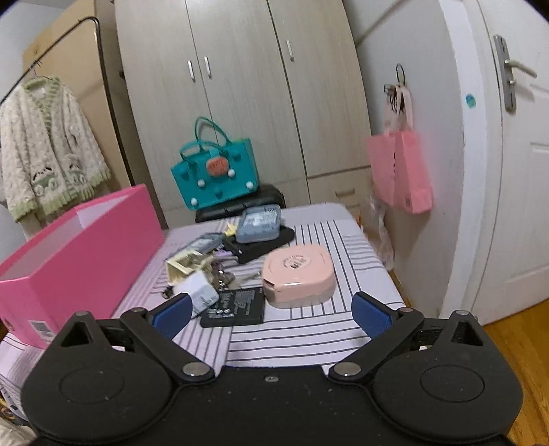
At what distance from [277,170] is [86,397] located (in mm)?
1164

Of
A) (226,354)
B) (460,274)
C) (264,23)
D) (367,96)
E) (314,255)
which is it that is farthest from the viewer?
(367,96)

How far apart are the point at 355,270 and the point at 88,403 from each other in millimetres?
266

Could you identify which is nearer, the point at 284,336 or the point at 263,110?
the point at 284,336

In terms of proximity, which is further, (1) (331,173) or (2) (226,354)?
(1) (331,173)

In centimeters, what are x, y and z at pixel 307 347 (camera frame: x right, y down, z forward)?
(2.9, 8.9, 18.9)

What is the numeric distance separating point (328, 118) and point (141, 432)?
121.2 cm

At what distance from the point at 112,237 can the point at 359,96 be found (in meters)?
1.163

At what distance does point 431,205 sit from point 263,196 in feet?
2.041

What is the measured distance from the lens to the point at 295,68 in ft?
3.108

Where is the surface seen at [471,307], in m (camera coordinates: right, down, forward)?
(0.751, 0.265, 0.708)

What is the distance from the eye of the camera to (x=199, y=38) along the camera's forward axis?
0.840 meters

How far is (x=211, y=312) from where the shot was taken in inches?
9.39

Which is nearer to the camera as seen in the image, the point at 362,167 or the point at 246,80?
the point at 246,80

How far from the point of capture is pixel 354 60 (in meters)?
0.939

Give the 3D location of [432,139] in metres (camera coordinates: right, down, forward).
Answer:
(0.493, -0.294, 0.624)

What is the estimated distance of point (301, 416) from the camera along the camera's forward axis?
42mm

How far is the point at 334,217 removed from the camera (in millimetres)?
399

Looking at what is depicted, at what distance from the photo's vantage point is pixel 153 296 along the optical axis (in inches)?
11.41

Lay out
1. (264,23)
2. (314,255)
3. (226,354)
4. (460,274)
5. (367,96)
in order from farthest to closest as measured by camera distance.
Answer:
(367,96)
(264,23)
(460,274)
(314,255)
(226,354)

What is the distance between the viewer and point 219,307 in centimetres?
24.3

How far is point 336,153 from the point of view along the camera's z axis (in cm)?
113.5

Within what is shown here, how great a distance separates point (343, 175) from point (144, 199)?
3.306 feet
